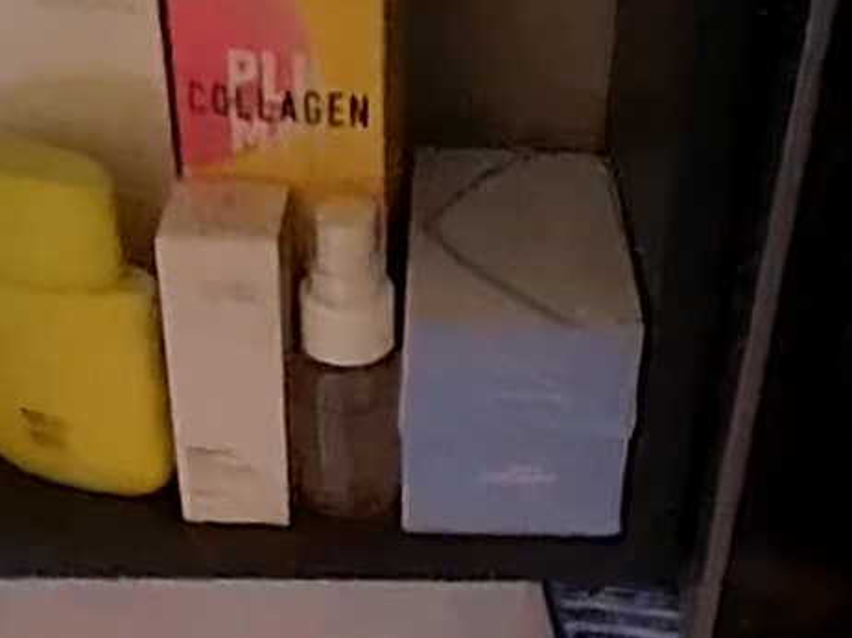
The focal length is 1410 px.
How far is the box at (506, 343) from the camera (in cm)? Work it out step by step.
Edges: (530, 150), (515, 537)
Actual span ~ 11.1 cm
Span in pixels = sqrt((530 - 515)**2 + (537 - 150)**2) = 387 px
Depth = focal length * actual span / span in pixels = 1410 * 11.1 / 387 = 40.4 cm
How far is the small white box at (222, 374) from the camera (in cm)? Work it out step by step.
Edges: (224, 180), (222, 524)
Actual span ~ 9.0 cm
Span in pixels = sqrt((224 - 222)**2 + (524 - 180)**2) = 344 px
Depth = focal length * actual span / span in pixels = 1410 * 9.0 / 344 = 36.9 cm
